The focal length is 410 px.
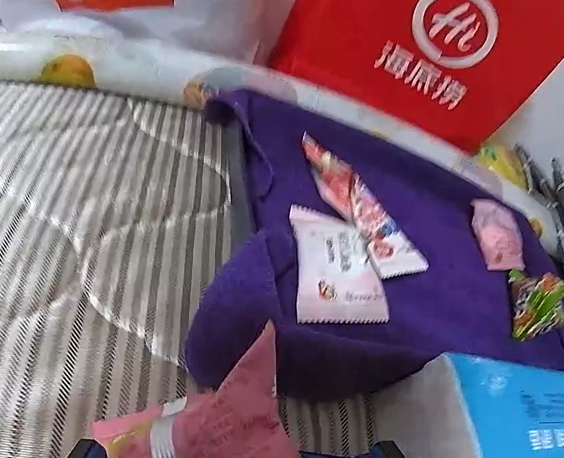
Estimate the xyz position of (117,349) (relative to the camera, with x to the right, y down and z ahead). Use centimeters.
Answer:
(-6.8, 4.8, 15.7)

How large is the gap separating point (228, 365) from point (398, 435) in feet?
0.28

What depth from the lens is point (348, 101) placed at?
33.7 centimetres

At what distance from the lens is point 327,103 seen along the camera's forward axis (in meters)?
0.32

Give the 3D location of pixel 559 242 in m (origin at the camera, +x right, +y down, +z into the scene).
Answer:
(0.359, -0.008, 0.451)

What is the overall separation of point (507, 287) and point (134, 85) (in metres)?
0.35

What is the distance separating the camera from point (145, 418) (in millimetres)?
129

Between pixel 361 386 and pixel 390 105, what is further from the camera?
pixel 390 105

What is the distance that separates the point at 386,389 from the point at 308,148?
17.7 cm

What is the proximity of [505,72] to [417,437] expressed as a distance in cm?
36.2

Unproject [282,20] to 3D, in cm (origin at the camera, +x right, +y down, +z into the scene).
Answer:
(0.7, -23.7, 42.2)

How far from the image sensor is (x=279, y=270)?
0.21 meters

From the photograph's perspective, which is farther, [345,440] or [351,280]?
[351,280]

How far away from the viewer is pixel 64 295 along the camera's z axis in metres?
0.16

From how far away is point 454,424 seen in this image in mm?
142

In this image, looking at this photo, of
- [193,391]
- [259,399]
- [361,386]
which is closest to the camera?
[259,399]

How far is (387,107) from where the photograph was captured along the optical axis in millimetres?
390

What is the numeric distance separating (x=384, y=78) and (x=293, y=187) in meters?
0.17

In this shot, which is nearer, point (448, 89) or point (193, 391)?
point (193, 391)

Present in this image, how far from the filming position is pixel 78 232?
19.2 cm

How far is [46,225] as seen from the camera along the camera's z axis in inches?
7.32

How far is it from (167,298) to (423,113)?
1.066 feet

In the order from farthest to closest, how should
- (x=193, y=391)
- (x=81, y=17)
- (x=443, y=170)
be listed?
(x=443, y=170)
(x=81, y=17)
(x=193, y=391)
